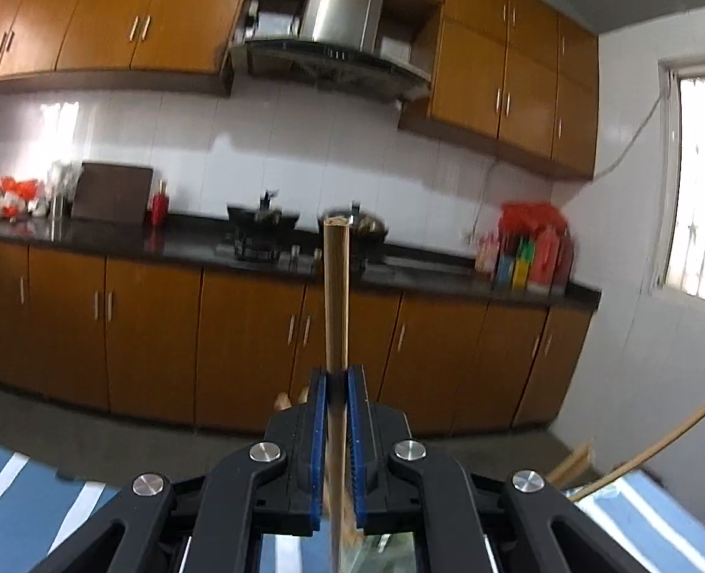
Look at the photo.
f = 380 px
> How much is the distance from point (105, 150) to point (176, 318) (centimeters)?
105.1 centimeters
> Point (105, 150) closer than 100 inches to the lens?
yes
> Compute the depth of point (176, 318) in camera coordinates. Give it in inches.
50.7 inches
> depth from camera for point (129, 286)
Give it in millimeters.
1215 millimeters
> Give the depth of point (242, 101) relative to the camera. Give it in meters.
1.674 meters
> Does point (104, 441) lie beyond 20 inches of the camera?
yes
